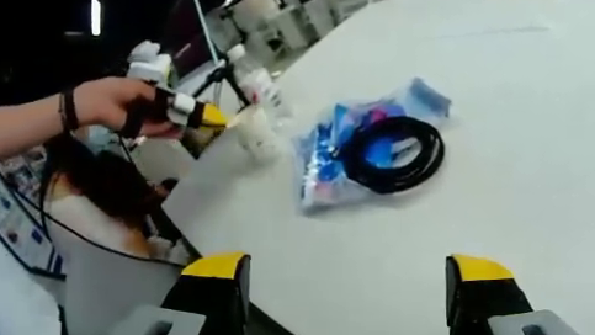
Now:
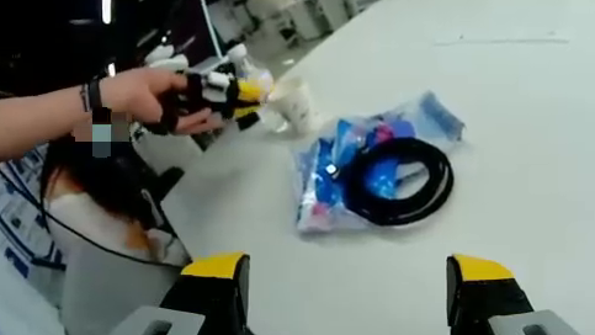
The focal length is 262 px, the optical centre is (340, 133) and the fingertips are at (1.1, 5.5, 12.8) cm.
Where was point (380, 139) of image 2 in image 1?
[374, 119]
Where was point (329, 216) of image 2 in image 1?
[332, 189]
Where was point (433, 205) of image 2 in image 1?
[426, 171]
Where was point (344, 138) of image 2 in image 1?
[341, 121]
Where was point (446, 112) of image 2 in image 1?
[433, 93]
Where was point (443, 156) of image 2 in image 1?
[433, 129]
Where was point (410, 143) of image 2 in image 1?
[403, 121]
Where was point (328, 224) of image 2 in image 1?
[331, 197]
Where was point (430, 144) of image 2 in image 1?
[421, 121]
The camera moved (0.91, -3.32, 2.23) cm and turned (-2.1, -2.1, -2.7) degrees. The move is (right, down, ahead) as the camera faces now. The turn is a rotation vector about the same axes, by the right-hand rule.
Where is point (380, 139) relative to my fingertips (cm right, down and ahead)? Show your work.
Same point in image 1: (374, 119)
Lens distortion: small
Without the rotation = (374, 119) rotated by (2.1, 2.1, 2.7) degrees = (385, 111)
Disparity in y = 111 − 139 = -28 px
Pixels from centre = 111 − 133 = -22 px
Depth = (focal length × move down − pixels from centre × move ahead) ÷ disparity = (262 × (-3.32) − (-22) × 2.23) ÷ (-28) = (-869.84 − (-49.06)) ÷ (-28) = -820.78 ÷ (-28) = 29.3 cm
Right of the camera = (x − centre x) × depth ÷ focal length = (380 − 340) × 29.3 ÷ 262 = 4.5 cm
Down from the camera = (y − centre y) × depth ÷ focal length = (139 − 133) × 29.3 ÷ 262 = 0.7 cm
Offset = (right, down, depth) − fingertips = (4.5, 0.7, 29.3) − (1.1, 5.5, 12.8) = (3.4, -4.8, 16.5) cm
Between the fingers? no
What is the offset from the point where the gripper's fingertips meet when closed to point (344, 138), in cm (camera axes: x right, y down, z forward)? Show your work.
Same point in image 1: (341, 121)
Lens distortion: small
Without the rotation = (341, 121) rotated by (2.1, 2.1, 2.7) degrees = (351, 112)
Disparity in y = 112 − 138 = -26 px
Pixels from centre = 112 − 133 = -21 px
Depth = (focal length × move down − pixels from centre × move ahead) ÷ disparity = (262 × (-3.32) − (-21) × 2.23) ÷ (-26) = (-869.84 − (-46.83)) ÷ (-26) = -823.01 ÷ (-26) = 31.7 cm
Right of the camera = (x − centre x) × depth ÷ focal length = (344 − 340) × 31.7 ÷ 262 = 0.5 cm
Down from the camera = (y − centre y) × depth ÷ focal length = (138 − 133) × 31.7 ÷ 262 = 0.6 cm
Offset = (right, down, depth) − fingertips = (0.5, 0.6, 31.7) − (1.1, 5.5, 12.8) = (-0.6, -4.9, 18.9) cm
Between the fingers? no
